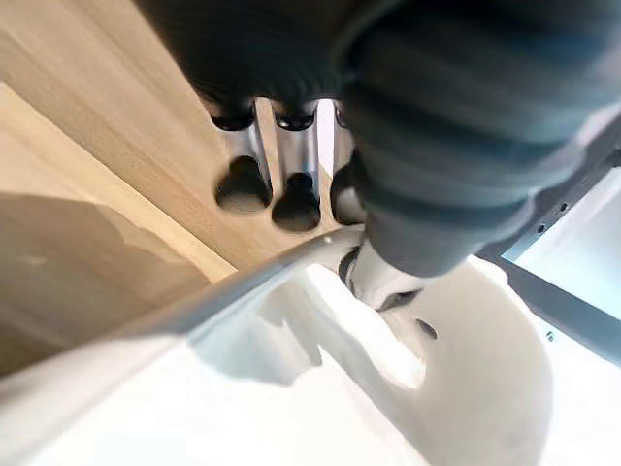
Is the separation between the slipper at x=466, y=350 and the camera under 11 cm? No
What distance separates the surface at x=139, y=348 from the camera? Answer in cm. Approximately 14.6 cm
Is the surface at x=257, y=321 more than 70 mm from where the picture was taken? Yes
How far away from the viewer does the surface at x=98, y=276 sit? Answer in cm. Approximately 13.1 cm
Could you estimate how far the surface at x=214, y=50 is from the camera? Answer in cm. Approximately 6.1 cm
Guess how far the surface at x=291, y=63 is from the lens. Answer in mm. Approximately 63 mm
